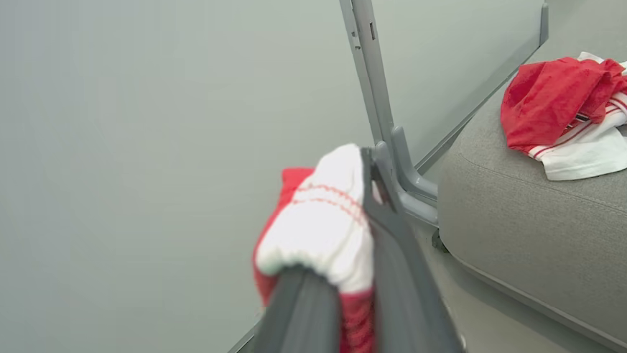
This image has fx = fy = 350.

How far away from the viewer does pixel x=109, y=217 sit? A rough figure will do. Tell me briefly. Roughly 49 centimeters.
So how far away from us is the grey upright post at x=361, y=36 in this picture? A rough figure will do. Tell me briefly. Around 68 centimeters.
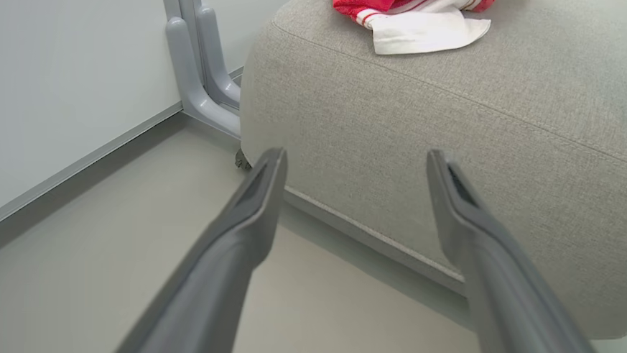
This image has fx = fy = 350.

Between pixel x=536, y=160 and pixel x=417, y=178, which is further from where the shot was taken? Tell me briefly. Pixel x=417, y=178 is more distant.
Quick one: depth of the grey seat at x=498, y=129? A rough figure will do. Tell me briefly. Roughly 31 centimeters.
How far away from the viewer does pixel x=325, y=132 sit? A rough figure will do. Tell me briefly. That's 40 centimeters.
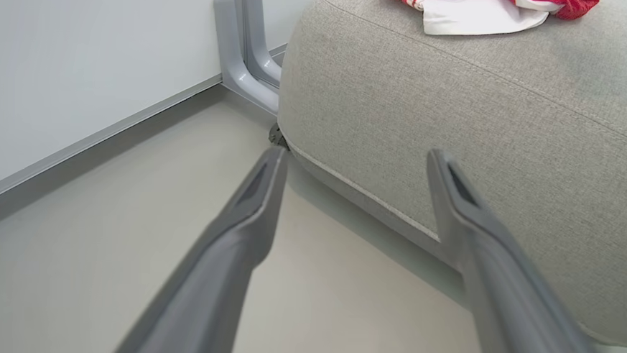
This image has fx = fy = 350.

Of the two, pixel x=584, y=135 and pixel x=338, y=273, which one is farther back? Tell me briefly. Pixel x=338, y=273 is the farther one.
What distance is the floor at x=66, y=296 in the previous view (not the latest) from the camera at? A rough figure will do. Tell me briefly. 50 centimeters or so.
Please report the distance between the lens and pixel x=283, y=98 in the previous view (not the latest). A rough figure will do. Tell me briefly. Maybe 42 centimeters.
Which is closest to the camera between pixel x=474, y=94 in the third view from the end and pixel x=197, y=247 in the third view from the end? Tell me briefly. Pixel x=197, y=247 in the third view from the end is the nearer one.
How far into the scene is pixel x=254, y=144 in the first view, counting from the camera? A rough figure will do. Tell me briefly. 60 centimeters.
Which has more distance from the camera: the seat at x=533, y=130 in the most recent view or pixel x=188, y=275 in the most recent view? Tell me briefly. The seat at x=533, y=130 in the most recent view is farther.
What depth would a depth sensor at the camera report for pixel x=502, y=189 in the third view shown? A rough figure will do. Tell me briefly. 34 centimeters, roughly.
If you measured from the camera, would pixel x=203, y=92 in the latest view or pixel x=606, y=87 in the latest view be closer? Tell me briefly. Going with pixel x=606, y=87 in the latest view.
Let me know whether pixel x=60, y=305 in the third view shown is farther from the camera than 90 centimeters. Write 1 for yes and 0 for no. 0
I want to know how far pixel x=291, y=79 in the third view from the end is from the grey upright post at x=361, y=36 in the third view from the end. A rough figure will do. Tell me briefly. Estimated: 19 centimeters.
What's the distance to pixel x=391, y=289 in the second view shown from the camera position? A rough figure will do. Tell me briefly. Pixel x=391, y=289 in the second view shown sits about 54 centimeters away.
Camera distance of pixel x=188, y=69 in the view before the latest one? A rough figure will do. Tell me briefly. Pixel x=188, y=69 in the view before the latest one sits about 65 centimeters away.
